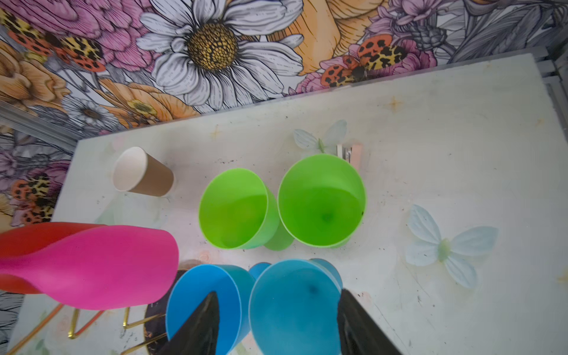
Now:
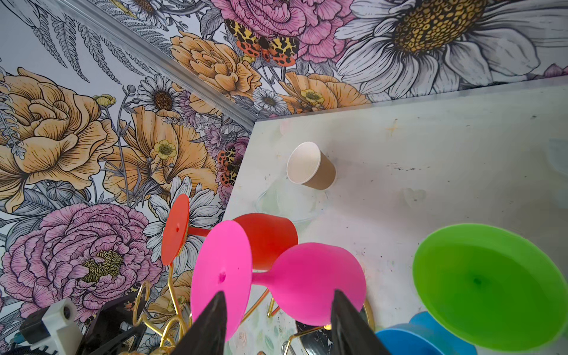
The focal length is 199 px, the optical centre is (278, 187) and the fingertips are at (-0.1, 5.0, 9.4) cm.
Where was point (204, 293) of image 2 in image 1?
out of view
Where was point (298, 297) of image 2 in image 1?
[78, 279]
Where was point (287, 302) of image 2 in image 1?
[58, 286]
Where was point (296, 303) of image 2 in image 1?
[75, 286]
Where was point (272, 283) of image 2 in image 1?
[29, 268]
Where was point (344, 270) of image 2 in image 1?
[158, 248]
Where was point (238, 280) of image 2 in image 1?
out of view
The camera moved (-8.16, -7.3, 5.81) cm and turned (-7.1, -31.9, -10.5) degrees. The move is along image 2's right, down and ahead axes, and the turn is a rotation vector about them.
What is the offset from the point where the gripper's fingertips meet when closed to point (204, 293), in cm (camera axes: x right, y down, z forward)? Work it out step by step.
Same point in image 1: out of view, so can't triangulate
Depth by eye: about 14.8 cm
Right of the camera: about -5.5 cm
Down from the camera: about 7.4 cm
Offset = (right, down, depth) - fingertips = (-5.5, 7.4, 14.8) - (-0.1, 5.0, 9.4) = (-5.4, 2.4, 5.4) cm
Is that point where the fingertips would close? no
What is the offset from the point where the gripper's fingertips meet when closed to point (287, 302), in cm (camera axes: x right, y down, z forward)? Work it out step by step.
Same point in image 1: (58, 286)
Lens distortion: small
Corrected for the turn = (58, 286) rotated by (7.1, 31.9, 10.5) degrees = (217, 212)
Disparity in y = 212 - 302 = -90 px
Pixels from centre = 212 - 187 = 25 px
Depth = (focal length * move down - pixels from centre * move ahead) / disparity = (199 * (-7.3) - 25 * 5.81) / (-90) = (-1452.7 - 145.25) / (-90) = -1597.95 / (-90) = 17.8 cm
Right of the camera: about 0.9 cm
Down from the camera: about 9.6 cm
Offset = (right, down, depth) - fingertips = (0.9, 9.6, 17.8) - (-0.1, 5.0, 9.4) = (1.0, 4.6, 8.4) cm
Is that point where the fingertips would close? no
